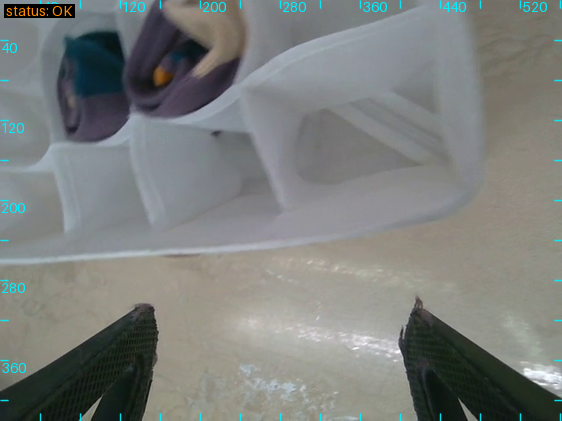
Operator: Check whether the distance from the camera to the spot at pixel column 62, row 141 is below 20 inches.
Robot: Yes.
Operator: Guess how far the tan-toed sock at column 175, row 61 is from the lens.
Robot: The tan-toed sock at column 175, row 61 sits about 6.3 inches away.
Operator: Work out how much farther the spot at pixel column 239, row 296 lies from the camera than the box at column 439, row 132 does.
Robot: Something like 3.0 inches.
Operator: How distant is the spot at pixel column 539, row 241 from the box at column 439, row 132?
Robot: Approximately 3.1 inches.
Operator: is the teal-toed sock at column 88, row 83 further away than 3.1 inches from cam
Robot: Yes.
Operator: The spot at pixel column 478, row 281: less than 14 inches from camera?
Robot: Yes.
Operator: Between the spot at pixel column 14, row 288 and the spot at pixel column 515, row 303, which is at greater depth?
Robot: The farther one is the spot at pixel column 14, row 288.
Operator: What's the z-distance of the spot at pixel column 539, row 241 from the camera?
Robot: The depth is 7.3 inches.
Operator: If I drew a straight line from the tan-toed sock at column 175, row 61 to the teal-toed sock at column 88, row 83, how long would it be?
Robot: 2.3 inches
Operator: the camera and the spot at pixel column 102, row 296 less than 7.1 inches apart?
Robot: No.
